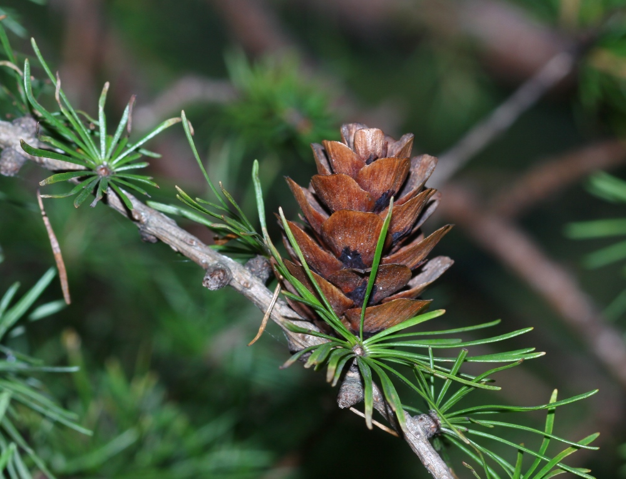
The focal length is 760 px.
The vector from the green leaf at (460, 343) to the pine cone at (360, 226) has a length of 2 cm.
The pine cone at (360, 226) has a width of 2 cm.
